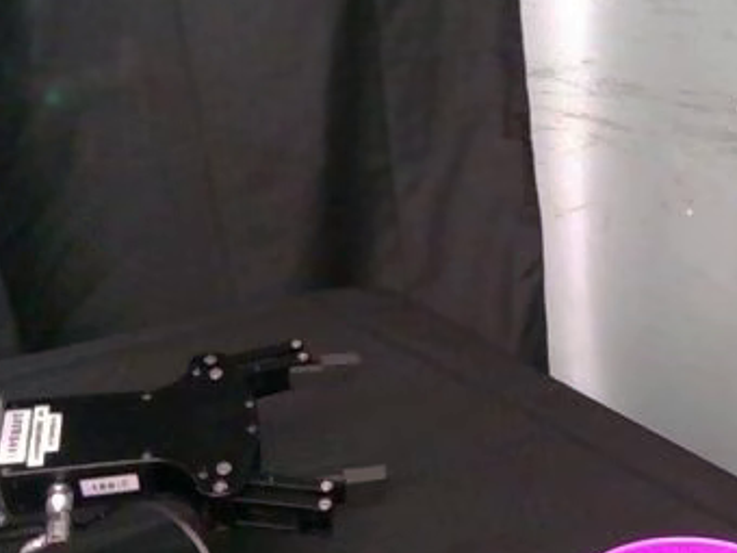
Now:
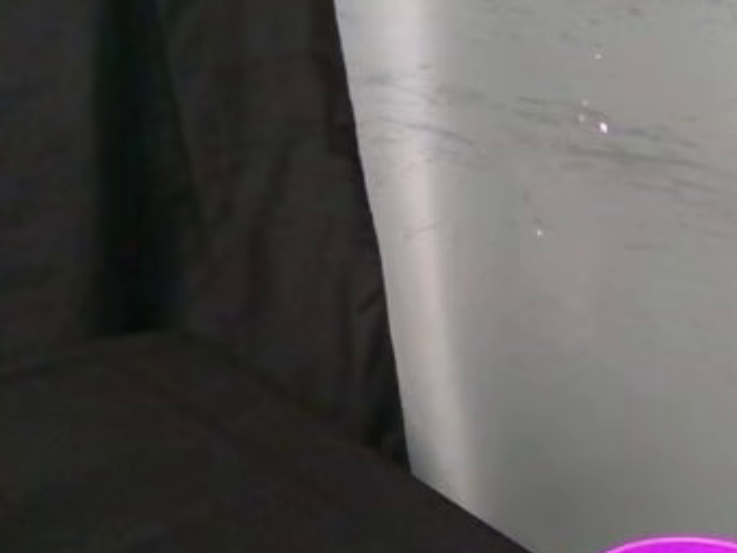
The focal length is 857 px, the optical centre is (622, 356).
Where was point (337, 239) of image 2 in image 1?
[505, 214]
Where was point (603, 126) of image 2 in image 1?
out of view
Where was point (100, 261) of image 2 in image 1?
[319, 224]
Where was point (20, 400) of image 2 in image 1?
[263, 336]
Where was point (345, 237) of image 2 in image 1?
[513, 212]
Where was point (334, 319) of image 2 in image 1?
[499, 286]
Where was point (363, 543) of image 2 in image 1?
[579, 454]
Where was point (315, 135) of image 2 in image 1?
[494, 120]
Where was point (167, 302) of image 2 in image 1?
[364, 264]
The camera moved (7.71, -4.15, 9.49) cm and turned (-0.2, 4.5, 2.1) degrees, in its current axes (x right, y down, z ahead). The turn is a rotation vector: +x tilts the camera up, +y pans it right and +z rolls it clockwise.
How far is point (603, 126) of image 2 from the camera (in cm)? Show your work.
Same point in image 1: out of view, so can't triangulate
Depth ≈ 74.6 cm
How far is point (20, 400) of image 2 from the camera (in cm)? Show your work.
Same point in image 1: (263, 336)
Lens distortion: too large to triangulate
Depth ≈ 64.7 cm
